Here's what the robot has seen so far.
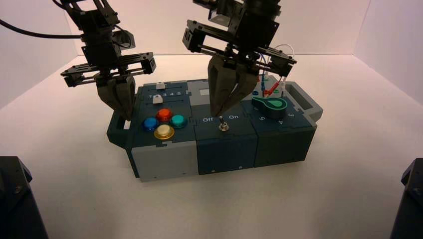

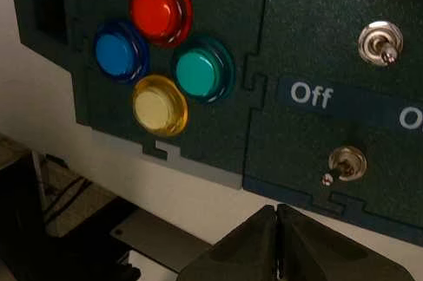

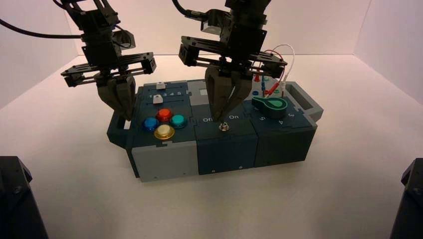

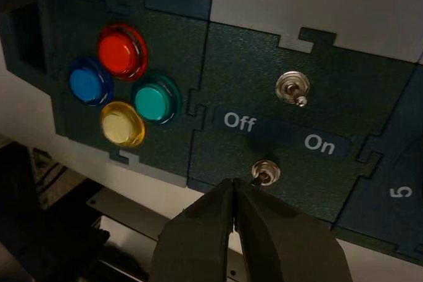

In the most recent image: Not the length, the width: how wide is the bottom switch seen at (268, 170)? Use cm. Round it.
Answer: 2 cm
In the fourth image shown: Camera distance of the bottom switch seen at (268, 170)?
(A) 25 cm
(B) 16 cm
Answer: (B)
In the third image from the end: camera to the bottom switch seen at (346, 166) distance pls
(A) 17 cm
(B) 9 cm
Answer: (A)
